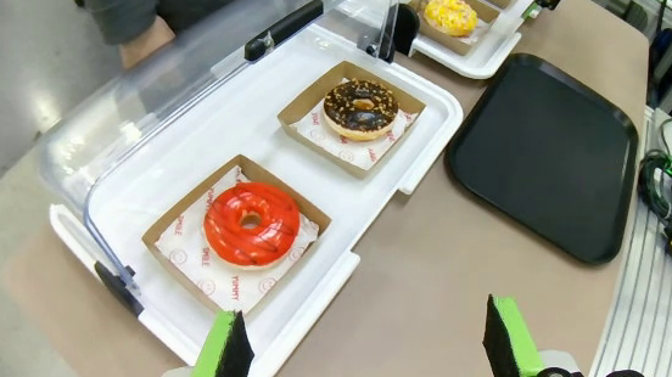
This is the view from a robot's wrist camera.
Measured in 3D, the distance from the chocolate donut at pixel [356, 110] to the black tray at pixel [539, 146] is 0.274 metres.
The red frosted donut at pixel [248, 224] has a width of 0.090 metres.
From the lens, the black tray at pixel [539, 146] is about 0.591 metres away.
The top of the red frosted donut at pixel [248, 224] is 0.043 metres above the table.
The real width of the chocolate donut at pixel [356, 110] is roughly 0.092 metres.
